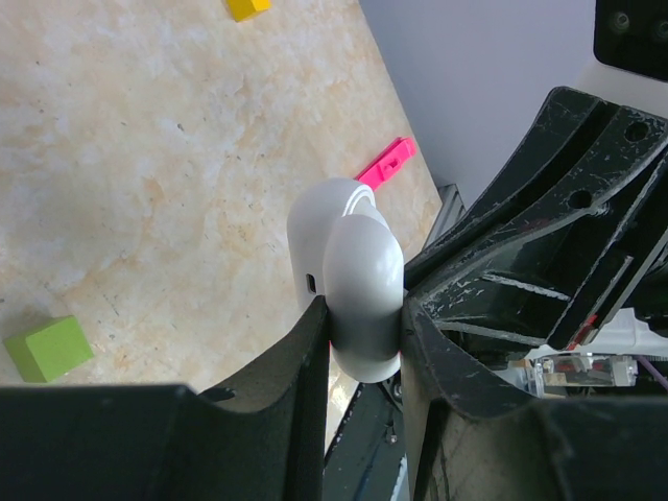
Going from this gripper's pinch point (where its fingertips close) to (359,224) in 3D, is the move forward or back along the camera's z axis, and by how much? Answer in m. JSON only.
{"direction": "back", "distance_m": 0.026}

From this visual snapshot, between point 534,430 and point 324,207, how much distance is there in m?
0.104

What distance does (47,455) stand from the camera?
0.107 feet

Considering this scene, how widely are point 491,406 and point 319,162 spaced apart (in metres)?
0.428

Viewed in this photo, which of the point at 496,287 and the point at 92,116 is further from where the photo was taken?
the point at 92,116

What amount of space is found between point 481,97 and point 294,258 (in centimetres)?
59.9

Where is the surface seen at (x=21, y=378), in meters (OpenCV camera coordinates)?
(-0.162, 0.066, 0.244)

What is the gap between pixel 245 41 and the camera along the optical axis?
414 millimetres

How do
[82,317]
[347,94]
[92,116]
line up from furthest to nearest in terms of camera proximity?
[347,94]
[92,116]
[82,317]

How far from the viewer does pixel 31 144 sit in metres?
0.264

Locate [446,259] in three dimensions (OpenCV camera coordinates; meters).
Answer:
(0.042, 0.003, 0.164)

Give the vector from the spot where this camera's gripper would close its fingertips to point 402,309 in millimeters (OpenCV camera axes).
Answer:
(9, -2, -15)

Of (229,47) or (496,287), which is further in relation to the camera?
(229,47)

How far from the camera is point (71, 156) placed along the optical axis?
28.0 centimetres

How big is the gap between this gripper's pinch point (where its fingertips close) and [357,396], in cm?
35.1

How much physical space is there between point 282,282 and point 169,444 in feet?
1.240

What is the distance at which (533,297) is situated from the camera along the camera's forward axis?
0.621 feet

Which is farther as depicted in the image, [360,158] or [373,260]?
[360,158]

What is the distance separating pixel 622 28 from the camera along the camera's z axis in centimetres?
17.5

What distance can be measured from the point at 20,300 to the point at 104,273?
0.047m

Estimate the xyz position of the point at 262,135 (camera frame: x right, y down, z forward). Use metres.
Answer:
(-0.064, -0.105, 0.415)

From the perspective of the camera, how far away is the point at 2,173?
0.251 meters

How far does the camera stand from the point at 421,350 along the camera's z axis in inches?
3.92

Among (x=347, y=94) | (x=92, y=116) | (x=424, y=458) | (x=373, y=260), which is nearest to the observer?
(x=424, y=458)

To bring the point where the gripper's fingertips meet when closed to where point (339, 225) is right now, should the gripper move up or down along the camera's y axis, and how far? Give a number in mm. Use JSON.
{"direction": "up", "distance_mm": 26}

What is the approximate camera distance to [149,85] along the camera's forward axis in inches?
12.96

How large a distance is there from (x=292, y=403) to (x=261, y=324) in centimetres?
31.7
